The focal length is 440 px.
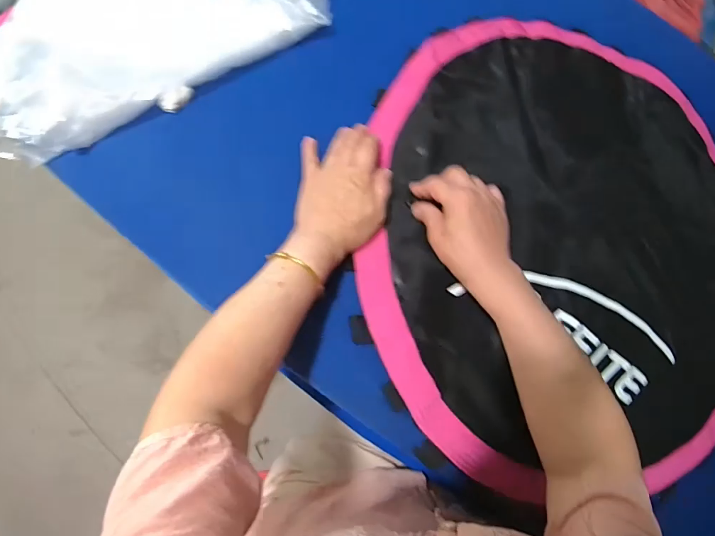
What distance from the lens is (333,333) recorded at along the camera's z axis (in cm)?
47.0

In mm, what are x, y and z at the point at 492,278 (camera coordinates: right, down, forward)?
(134, 13, 419)

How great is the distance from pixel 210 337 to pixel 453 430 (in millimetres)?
272

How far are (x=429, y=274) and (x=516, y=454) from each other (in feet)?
0.787

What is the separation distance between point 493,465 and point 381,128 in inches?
17.00

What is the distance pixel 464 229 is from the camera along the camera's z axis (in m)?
0.432

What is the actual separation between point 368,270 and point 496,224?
0.151 metres

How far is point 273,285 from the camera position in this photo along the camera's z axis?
15.85 inches

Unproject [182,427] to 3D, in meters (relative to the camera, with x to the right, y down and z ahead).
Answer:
(-0.119, 0.118, 0.282)

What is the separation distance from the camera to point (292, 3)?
57.1 centimetres

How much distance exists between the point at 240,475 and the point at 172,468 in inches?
2.01

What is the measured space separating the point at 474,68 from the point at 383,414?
1.613ft

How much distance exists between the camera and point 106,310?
981 millimetres

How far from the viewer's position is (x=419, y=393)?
0.446m

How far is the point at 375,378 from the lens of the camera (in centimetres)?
45.3

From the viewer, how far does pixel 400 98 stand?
1.824 ft

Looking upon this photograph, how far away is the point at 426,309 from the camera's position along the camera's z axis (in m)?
0.484

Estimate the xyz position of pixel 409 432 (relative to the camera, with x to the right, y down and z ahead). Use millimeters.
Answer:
(61, 174, 441)
